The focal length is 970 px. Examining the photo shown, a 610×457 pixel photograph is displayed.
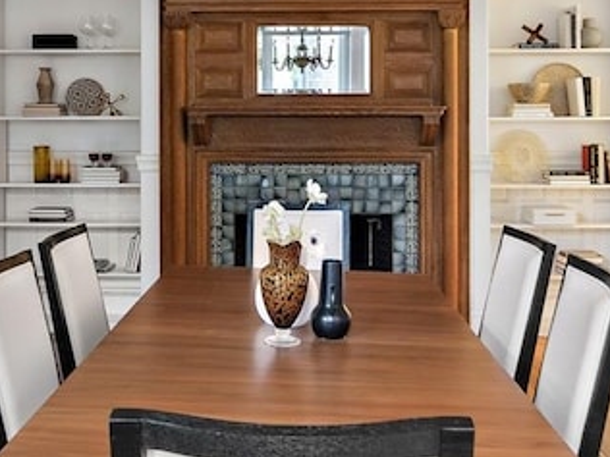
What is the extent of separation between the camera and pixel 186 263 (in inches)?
212

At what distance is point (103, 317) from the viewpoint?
298 centimetres

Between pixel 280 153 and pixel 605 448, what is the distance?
2411 millimetres

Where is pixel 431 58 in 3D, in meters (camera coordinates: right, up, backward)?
(0.69, 0.93, -5.32)

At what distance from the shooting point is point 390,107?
5252 millimetres

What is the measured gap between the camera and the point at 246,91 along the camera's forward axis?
17.4 ft

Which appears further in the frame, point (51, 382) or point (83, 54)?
point (83, 54)

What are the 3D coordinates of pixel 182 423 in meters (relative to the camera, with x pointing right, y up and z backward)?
(-0.14, -0.22, -1.08)

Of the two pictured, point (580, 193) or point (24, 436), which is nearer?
point (24, 436)

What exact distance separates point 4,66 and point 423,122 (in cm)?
262

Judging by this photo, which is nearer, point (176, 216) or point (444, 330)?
point (444, 330)

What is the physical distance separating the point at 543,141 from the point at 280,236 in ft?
12.7

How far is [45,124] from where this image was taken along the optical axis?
19.6 ft

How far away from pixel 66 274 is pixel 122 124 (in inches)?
134

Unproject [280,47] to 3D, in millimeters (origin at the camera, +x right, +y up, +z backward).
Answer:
(-136, 1010, -5367)

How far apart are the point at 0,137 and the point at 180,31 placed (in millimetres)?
1425

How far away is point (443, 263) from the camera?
17.7 ft

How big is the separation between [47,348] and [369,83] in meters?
3.32

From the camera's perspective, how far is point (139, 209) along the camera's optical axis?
5.88 m

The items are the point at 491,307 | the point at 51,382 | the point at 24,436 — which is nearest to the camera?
the point at 24,436

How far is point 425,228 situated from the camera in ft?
17.7

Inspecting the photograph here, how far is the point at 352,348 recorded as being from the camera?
7.47 ft

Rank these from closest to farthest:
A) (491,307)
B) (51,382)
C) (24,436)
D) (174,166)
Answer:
(24,436), (51,382), (491,307), (174,166)
